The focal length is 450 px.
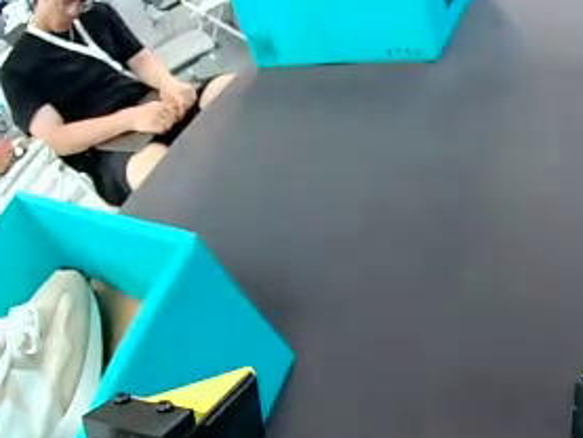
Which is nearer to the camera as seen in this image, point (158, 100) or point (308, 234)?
point (308, 234)

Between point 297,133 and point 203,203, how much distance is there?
13.7 centimetres

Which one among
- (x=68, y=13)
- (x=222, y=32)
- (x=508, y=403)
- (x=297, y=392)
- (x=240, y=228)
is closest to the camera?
(x=508, y=403)

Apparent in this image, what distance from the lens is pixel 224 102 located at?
654 millimetres

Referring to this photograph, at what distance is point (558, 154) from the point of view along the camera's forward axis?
35.7 cm

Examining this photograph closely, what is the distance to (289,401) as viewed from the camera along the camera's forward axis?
1.003 feet

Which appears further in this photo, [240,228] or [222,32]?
[222,32]

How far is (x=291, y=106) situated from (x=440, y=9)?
23.9cm

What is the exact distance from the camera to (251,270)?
0.405 meters

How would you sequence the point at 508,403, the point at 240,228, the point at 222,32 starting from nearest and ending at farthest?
the point at 508,403 < the point at 240,228 < the point at 222,32

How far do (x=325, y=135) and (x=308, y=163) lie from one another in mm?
46

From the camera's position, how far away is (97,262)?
1.282 feet

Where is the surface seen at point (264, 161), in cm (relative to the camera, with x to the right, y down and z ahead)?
(-3.3, -6.6, 51.2)

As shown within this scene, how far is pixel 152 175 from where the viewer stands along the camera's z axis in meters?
0.589

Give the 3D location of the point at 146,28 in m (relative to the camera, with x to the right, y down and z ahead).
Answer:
(-1.465, -1.716, 3.784)

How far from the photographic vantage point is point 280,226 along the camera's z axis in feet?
1.407

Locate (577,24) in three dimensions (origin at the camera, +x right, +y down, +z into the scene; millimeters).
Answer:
(394, -288, 499)

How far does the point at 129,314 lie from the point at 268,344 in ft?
0.602

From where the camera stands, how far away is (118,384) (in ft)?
0.645

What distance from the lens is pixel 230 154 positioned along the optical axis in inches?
21.57

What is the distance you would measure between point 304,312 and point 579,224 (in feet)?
0.772

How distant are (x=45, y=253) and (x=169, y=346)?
282mm

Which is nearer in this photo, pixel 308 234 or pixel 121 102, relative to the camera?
pixel 308 234
